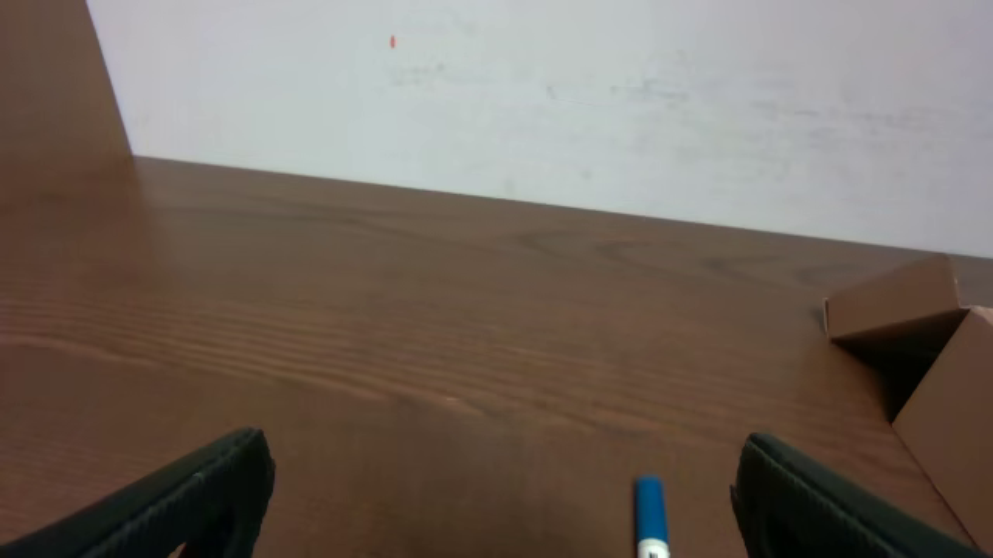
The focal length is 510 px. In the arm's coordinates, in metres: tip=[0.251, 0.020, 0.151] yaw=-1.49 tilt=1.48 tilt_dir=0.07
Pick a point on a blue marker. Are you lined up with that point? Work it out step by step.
Blue marker: at (649, 506)
Going straight down, the gripper lands: below the picture
Offset right in the picture ≈ 0.093 m
Offset up in the picture ≈ 0.101 m
Picture right, in the arm's axes = (cos(yaw), sin(yaw)) = (cos(-1.49), sin(-1.49)) = (0.081, -0.997)
Picture up, in the arm's axes = (-sin(yaw), cos(yaw)) = (0.997, 0.081)
Move = offset right × picture right + offset up × picture up = 0.093 × (0.081, -0.997) + 0.101 × (0.997, 0.081) = (0.108, -0.085) m
Goal = tip + move = (0.251, 0.020) + (0.108, -0.085) = (0.359, -0.065) m
Length of the move = √(0.108² + (-0.085)²) = 0.137 m
Lined up (within 0.02 m)? 0.137 ≥ 0.02, so no
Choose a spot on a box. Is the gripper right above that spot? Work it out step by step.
Box: at (902, 323)
Going straight down, the gripper lands: below the picture
Offset right in the picture ≈ 0.288 m
Offset up in the picture ≈ 0.215 m
Picture right, in the arm's axes = (cos(yaw), sin(yaw)) = (cos(-1.49), sin(-1.49)) = (0.081, -0.997)
Picture up, in the arm's axes = (-sin(yaw), cos(yaw)) = (0.997, 0.081)
Move = offset right × picture right + offset up × picture up = 0.288 × (0.081, -0.997) + 0.215 × (0.997, 0.081) = (0.238, -0.270) m
Goal = tip + move = (0.251, 0.020) + (0.238, -0.270) = (0.489, -0.250) m
Length of the move = √(0.238² + (-0.270)²) = 0.360 m
Lined up (within 0.02 m)? 0.360 ≥ 0.02, so no
